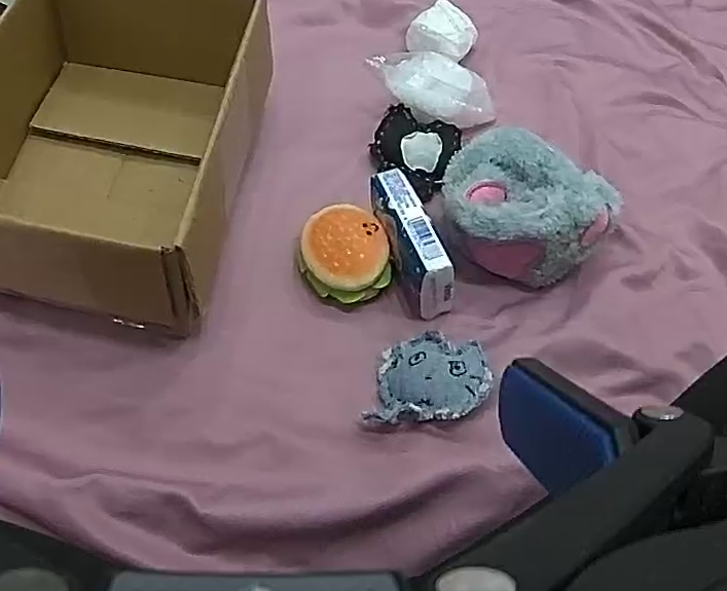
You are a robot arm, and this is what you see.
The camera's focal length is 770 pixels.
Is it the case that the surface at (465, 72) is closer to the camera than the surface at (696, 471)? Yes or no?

No

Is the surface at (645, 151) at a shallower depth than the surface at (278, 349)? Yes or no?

No

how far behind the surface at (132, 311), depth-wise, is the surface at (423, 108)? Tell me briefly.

That's about 0.094 metres.

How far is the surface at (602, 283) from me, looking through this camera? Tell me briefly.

Approximately 0.434 metres.

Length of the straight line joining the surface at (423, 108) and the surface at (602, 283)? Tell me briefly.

About 0.159 metres.

